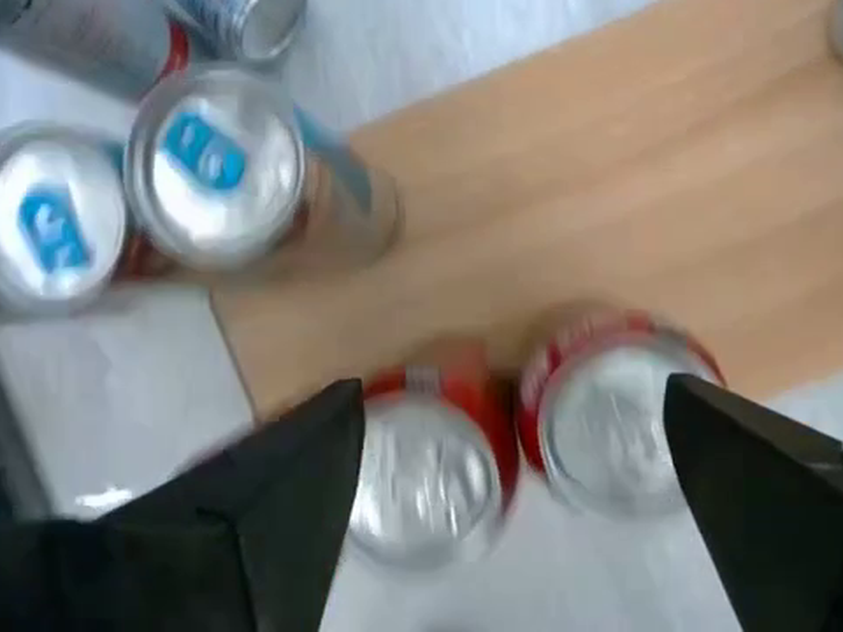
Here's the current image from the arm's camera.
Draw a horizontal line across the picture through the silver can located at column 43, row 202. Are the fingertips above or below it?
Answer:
below
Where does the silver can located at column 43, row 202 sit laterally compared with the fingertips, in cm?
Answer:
12.9 to the left
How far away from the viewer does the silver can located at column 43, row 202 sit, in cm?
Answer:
16.1
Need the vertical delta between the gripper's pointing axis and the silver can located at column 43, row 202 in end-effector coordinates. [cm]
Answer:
2.9 up
